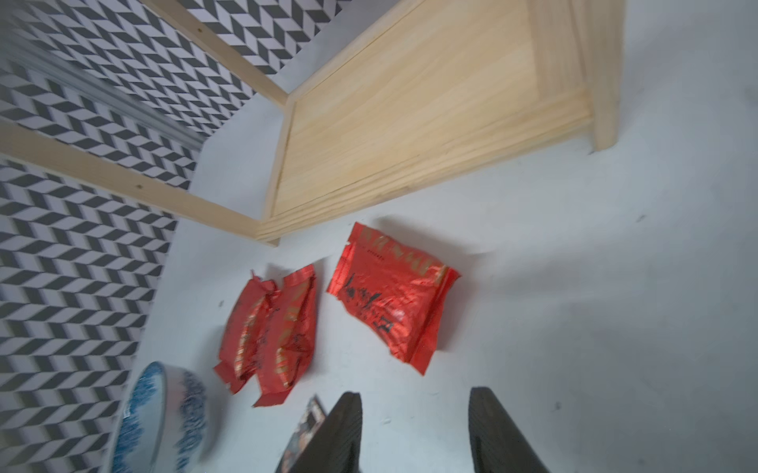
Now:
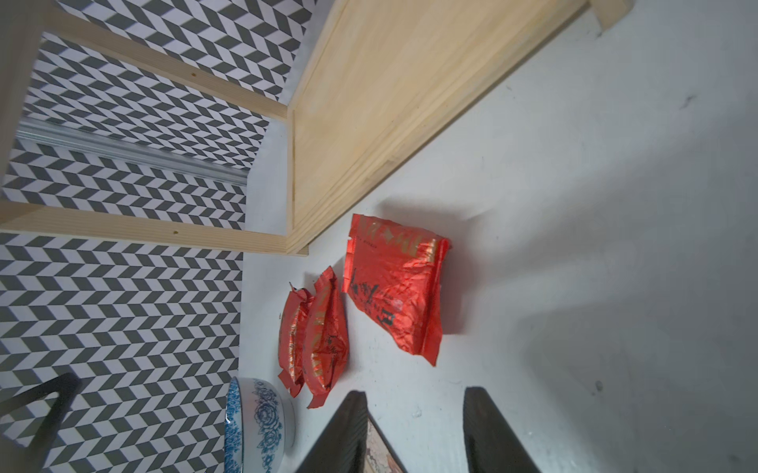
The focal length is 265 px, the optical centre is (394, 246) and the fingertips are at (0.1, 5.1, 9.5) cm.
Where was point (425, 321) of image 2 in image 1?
[420, 335]
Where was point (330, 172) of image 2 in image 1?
[330, 175]
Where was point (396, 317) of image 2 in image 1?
[395, 326]
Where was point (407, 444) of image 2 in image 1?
[370, 449]
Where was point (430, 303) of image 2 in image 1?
[428, 319]
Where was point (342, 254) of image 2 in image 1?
[328, 256]
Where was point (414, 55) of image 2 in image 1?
[444, 109]
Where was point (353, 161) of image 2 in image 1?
[363, 175]
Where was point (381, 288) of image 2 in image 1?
[383, 297]
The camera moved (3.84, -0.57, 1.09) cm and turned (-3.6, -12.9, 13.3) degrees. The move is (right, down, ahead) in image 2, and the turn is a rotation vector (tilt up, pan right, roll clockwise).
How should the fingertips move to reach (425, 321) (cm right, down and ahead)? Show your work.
In image 1: (420, 335)
Lens distortion: small
With the camera's turn undone = (420, 335) rotated by (3.6, 12.9, -13.3) degrees = (500, 306)
Shift in x = 500 − 425 = 75 px
Pixels from centre = 500 − 394 = 106 px
Depth = (focal length × move right − pixels from centre × move ahead) / shift = (265 × 3.84 − 106 × 1.09) / 75 = (1017.6 − 115.54) / 75 = 902.06 / 75 = 12.0 cm
Right of the camera ≈ 1.4 cm
Down from the camera ≈ 3.2 cm
From the fingertips = (right, down, depth) − fingertips = (1.4, 3.2, 12.0) − (0.1, 5.1, 9.5) = (1.3, -1.9, 2.5) cm
Between the fingers? no
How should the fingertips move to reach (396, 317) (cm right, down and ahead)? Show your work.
In image 1: (395, 326)
Lens distortion: small
With the camera's turn undone = (395, 326) rotated by (3.6, 12.9, -13.3) degrees = (472, 301)
Shift in x = 472 − 396 = 76 px
Pixels from centre = 472 − 394 = 78 px
Depth = (focal length × move right − pixels from centre × move ahead) / shift = (265 × 3.84 − 78 × 1.09) / 76 = (1017.6 − 85.02) / 76 = 932.58 / 76 = 12.3 cm
Right of the camera ≈ 0.1 cm
Down from the camera ≈ 3.1 cm
From the fingertips = (right, down, depth) − fingertips = (0.1, 3.1, 12.3) − (0.1, 5.1, 9.5) = (0.0, -2.0, 2.8) cm
Between the fingers? no
